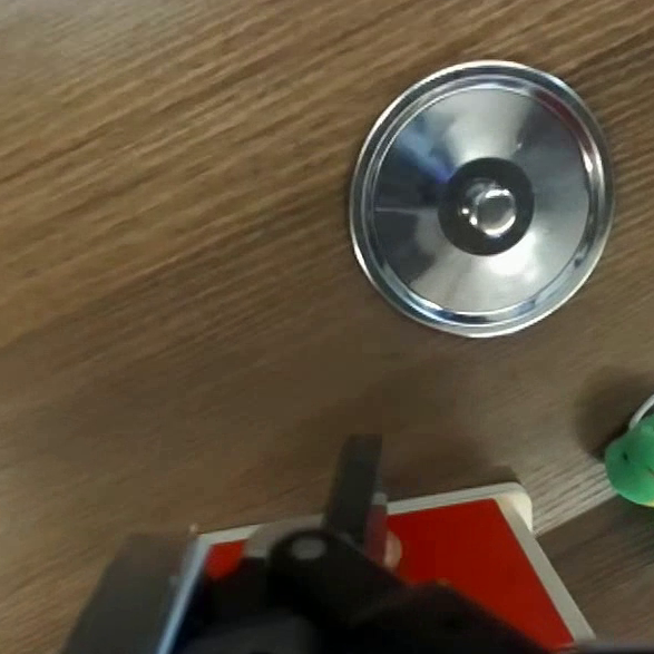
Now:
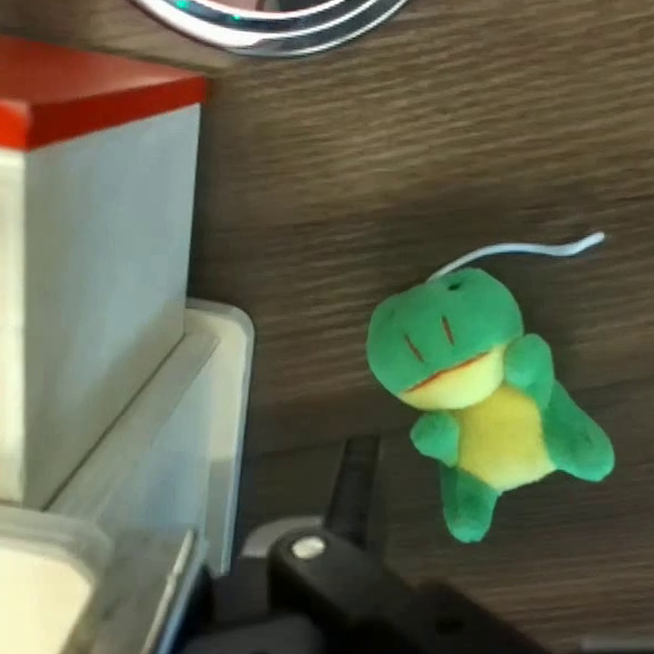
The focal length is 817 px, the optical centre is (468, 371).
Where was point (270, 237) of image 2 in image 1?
[524, 432]
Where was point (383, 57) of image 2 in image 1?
[578, 308]
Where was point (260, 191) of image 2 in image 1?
[515, 407]
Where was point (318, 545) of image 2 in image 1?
on the gripper
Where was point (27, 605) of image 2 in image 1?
out of view
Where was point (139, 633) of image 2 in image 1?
on the gripper
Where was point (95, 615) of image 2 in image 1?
on the gripper
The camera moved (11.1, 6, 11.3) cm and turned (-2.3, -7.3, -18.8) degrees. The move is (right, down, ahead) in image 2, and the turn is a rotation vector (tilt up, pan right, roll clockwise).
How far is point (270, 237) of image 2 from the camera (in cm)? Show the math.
In image 1: (524, 432)
Lens distortion: small
With the camera's turn undone = (524, 432) rotated by (2.3, 7.3, 18.8) degrees = (610, 432)
Shift in x = 610 - 270 = 340 px
Pixels from centre = 610 - 468 = 142 px
Depth = (focal length * move right - pixels from centre * move ahead) / shift = (817 * 11.1 - 142 * 11.3) / 340 = (9068.7 - 1604.6) / 340 = 7464.1 / 340 = 22.0 cm
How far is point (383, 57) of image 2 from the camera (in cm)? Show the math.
In image 1: (578, 308)
Lens distortion: small
With the camera's turn undone = (578, 308) rotated by (2.3, 7.3, 18.8) degrees = (706, 331)
Shift in x = 706 - 383 = 323 px
Pixels from centre = 706 - 468 = 238 px
Depth = (focal length * move right - pixels from centre * move ahead) / shift = (817 * 11.1 - 238 * 11.3) / 323 = (9068.7 - 2689.4) / 323 = 6379.3 / 323 = 19.8 cm
